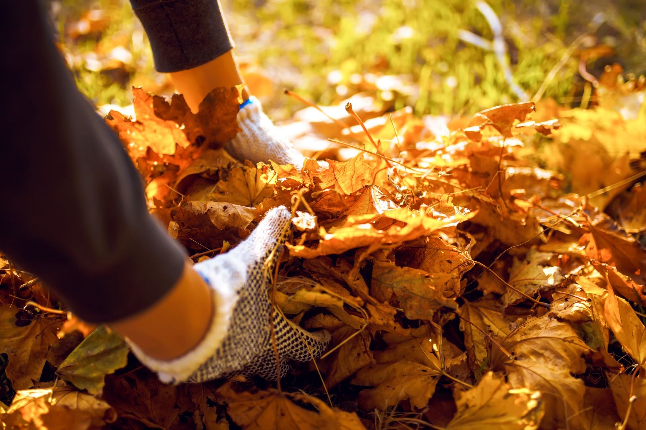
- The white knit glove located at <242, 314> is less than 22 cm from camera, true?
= No
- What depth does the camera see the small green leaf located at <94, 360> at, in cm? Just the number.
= 49.2
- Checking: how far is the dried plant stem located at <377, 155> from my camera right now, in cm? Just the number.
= 56.0
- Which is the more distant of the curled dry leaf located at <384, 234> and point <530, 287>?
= point <530, 287>
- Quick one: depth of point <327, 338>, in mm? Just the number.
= 542
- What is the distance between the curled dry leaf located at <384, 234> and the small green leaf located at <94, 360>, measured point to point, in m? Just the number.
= 0.274
